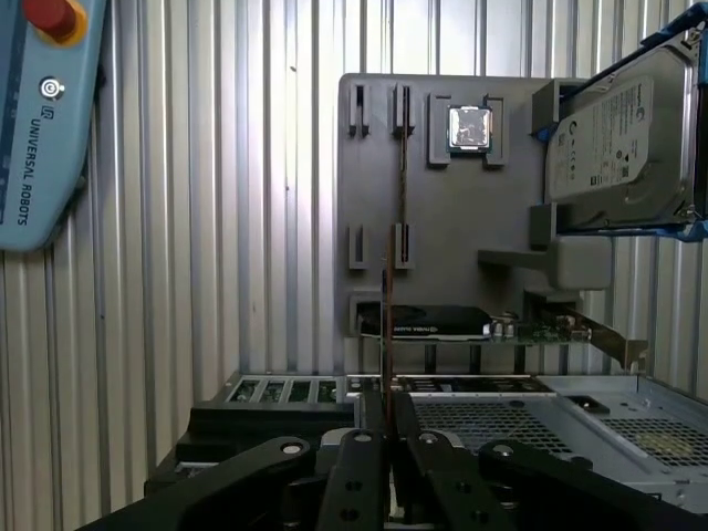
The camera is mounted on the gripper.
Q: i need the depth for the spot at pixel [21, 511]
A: Approximately 0.370 meters
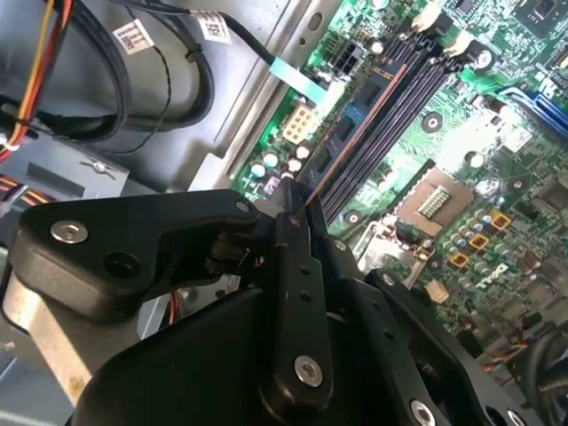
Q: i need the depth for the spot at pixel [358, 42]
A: Approximately 0.178 meters
